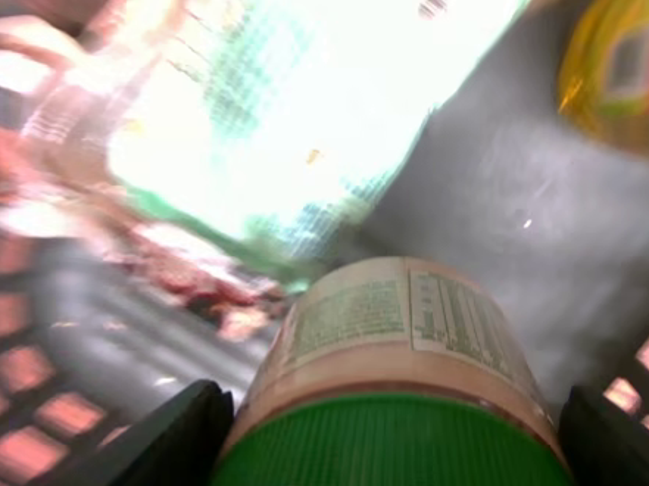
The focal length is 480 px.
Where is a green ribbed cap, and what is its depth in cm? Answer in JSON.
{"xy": [383, 442], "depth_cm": 6.7}
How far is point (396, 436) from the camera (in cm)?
6.8
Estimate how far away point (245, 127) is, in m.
0.134
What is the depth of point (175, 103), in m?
0.125
